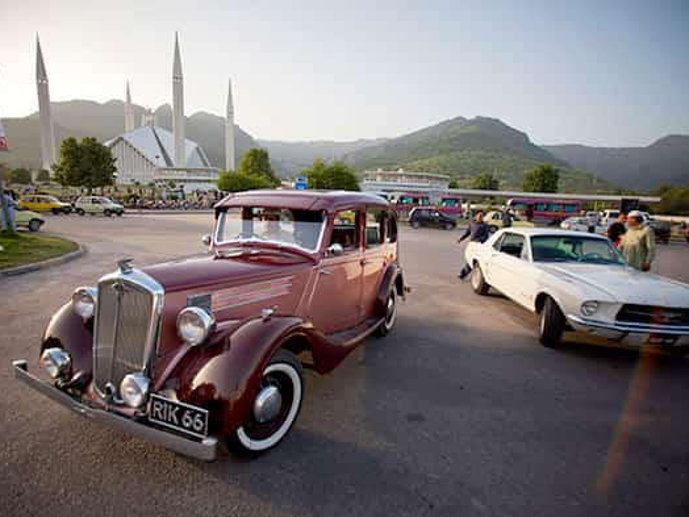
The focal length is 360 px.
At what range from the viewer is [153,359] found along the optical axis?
7.78ft

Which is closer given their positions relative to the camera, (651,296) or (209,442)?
(209,442)

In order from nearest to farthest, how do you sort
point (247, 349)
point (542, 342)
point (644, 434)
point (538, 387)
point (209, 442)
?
point (209, 442), point (247, 349), point (644, 434), point (538, 387), point (542, 342)

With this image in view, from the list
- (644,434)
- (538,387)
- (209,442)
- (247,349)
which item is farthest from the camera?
(538,387)

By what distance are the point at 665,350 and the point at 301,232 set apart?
5.03 m

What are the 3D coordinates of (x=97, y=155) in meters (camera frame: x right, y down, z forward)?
(-29.15, -12.11, 42.17)

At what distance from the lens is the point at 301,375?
2.77m

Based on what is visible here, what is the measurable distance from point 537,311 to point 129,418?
492 cm

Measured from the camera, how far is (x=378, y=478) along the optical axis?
2.40 m

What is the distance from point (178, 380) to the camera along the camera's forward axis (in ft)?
7.62

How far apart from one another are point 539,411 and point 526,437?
51 centimetres

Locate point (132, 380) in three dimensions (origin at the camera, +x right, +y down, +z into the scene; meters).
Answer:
(-1.32, 0.76, 2.22)

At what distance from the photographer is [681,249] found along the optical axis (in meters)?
20.4

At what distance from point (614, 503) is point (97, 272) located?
901 centimetres

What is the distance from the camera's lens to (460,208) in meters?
36.6

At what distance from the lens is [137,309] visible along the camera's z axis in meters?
2.43

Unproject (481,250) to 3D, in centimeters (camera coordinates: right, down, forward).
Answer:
(271, -16, 731)

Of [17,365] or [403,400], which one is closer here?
[17,365]

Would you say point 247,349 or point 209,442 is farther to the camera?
point 247,349

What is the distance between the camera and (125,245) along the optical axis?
1208cm

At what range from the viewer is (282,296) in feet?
10.5

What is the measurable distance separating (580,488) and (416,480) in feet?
3.47

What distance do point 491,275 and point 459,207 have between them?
1216 inches
